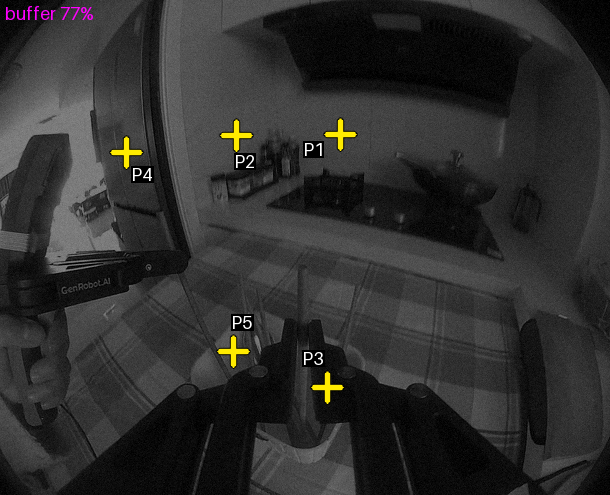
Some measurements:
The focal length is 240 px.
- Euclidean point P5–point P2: 88 cm
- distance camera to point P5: 27 cm
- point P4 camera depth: 77 cm
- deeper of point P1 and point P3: point P1
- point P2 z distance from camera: 84 cm
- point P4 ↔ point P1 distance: 102 cm
